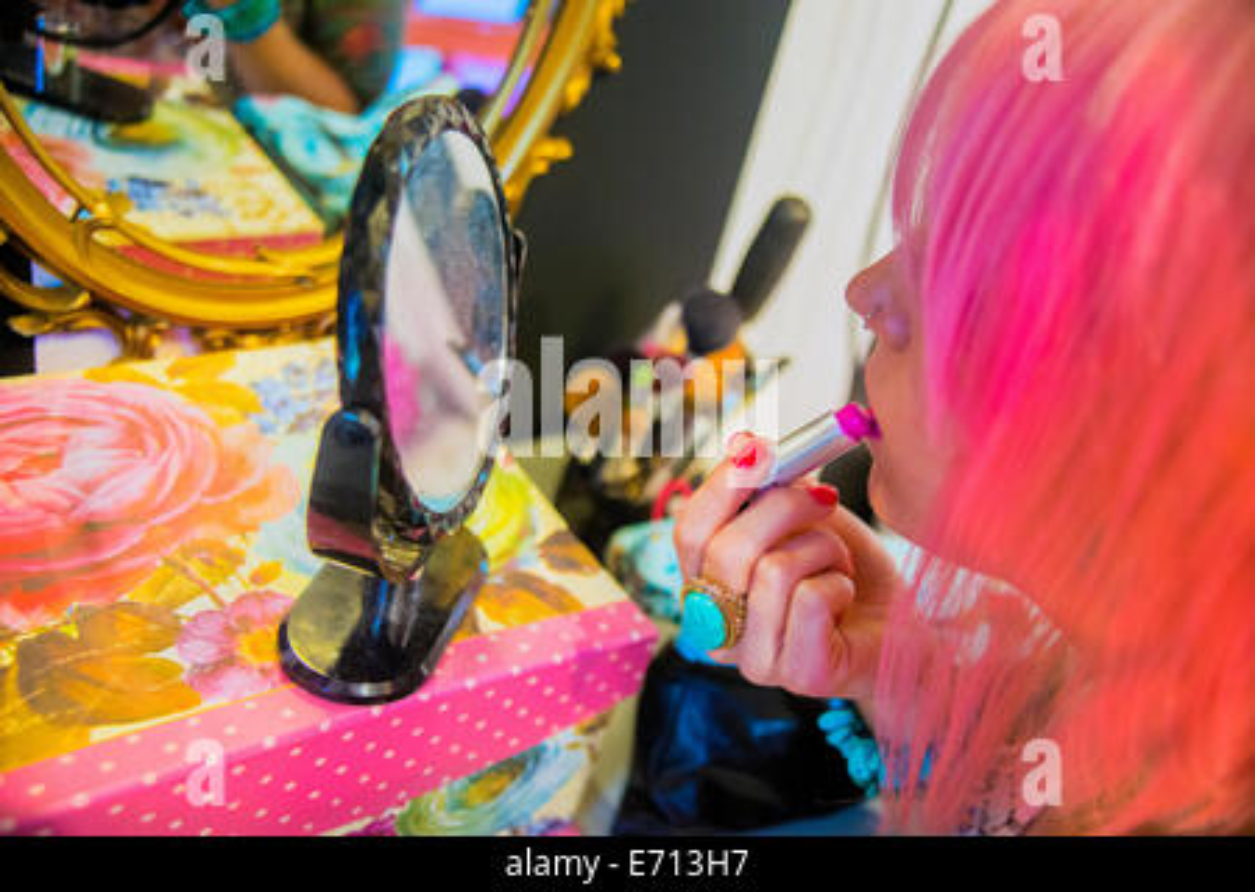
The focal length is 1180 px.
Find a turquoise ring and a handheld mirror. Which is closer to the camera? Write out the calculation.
Turquoise ring: pixel (712, 614), depth ≈ 43.9 cm
Handheld mirror: pixel (408, 411), depth ≈ 37.8 cm
Compare the depths: 37.8 < 43.9
Closer: handheld mirror
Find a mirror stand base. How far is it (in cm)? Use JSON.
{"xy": [380, 625], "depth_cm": 42.8}
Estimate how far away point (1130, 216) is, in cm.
30.9
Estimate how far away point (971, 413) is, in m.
0.355
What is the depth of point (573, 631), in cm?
47.8
